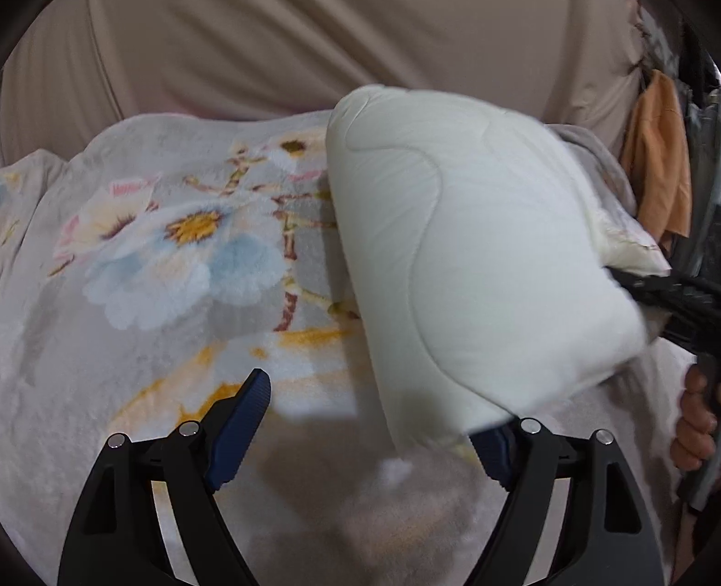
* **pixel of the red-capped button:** can't see any red-capped button
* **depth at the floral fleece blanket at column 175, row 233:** 23.7cm
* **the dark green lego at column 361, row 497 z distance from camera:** not in this picture
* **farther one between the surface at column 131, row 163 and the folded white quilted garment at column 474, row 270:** the surface at column 131, row 163
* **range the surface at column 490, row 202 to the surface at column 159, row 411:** 19.0cm
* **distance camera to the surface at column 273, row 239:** 24.0cm
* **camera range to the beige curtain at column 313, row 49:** 35.1cm
